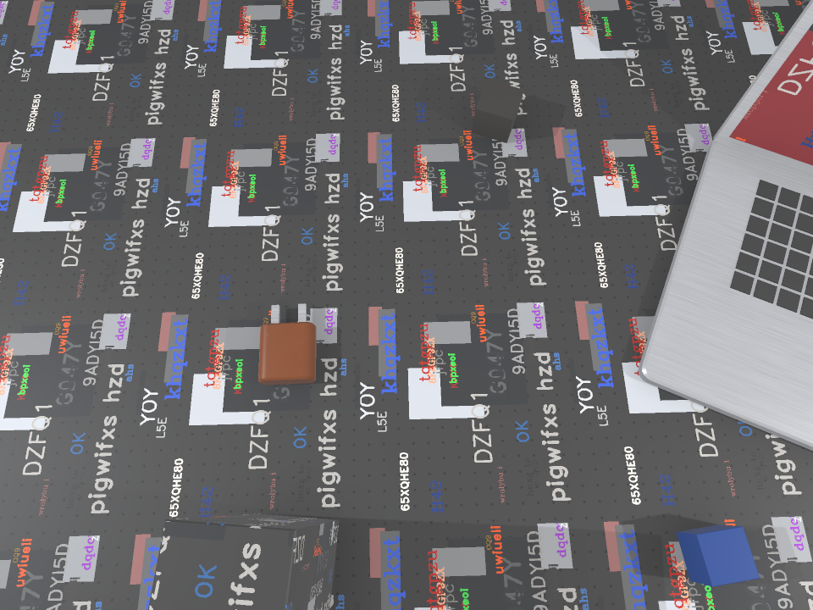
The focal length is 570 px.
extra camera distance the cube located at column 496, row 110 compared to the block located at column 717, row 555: 12 centimeters
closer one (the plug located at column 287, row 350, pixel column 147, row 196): The plug located at column 287, row 350
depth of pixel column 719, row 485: 43 centimeters
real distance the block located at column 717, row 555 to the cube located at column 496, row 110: 38 centimeters
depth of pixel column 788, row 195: 50 centimeters
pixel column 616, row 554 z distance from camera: 42 centimeters
